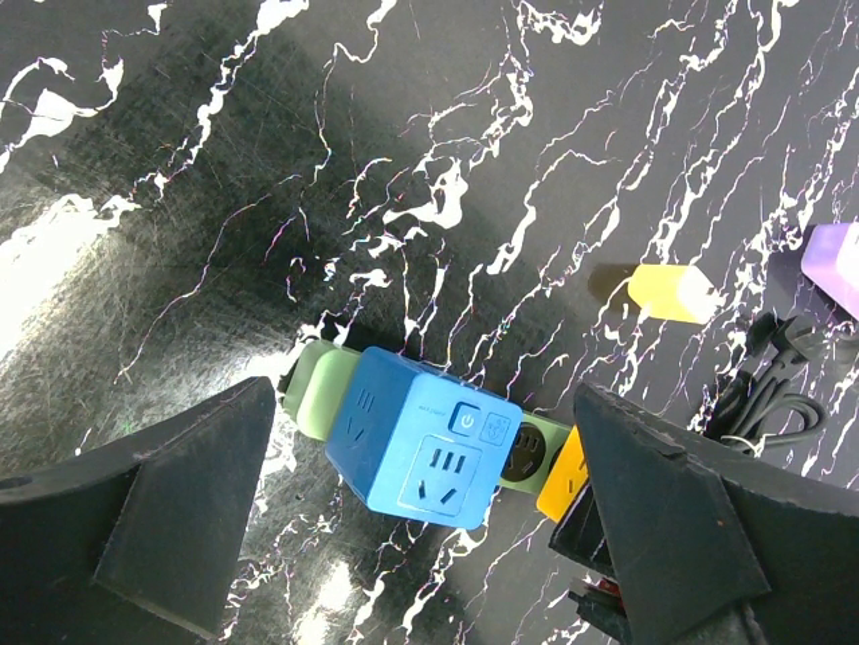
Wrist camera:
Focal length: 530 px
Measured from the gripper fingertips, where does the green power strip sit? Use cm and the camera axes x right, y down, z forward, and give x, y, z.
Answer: -4.9, -0.1, 10.4
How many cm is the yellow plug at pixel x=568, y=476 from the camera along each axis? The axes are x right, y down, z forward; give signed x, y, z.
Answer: 7.8, 8.5, 29.9
